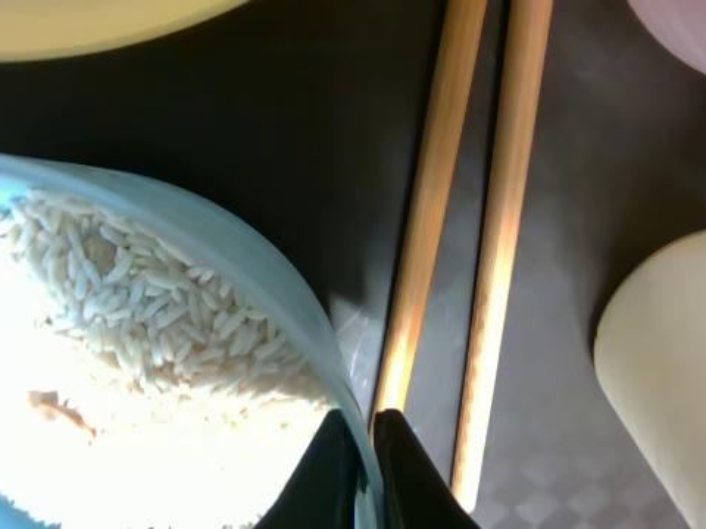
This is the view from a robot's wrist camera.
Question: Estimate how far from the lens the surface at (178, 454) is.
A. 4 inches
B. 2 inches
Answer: A.

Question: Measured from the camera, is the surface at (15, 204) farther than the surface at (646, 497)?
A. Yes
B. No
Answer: B.

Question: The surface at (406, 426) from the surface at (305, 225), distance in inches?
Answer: 2 inches

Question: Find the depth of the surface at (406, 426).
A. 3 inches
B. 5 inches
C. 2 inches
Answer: A.

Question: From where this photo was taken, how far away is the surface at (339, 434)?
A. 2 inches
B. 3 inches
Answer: B.

